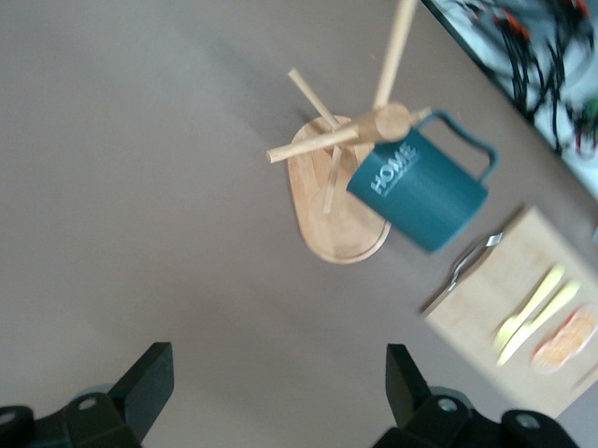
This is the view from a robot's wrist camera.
pointing at the cup: required horizontal and vertical move
A: left 0.10 m, down 0.09 m B: right 0.10 m, down 0.09 m C: right 0.10 m, up 0.09 m D: left 0.10 m, up 0.09 m
Answer: C: right 0.10 m, up 0.09 m
Moving forward 0.31 m along where it's aimed, does the hand stay short of the cup?
A: No B: Yes
Answer: A: No
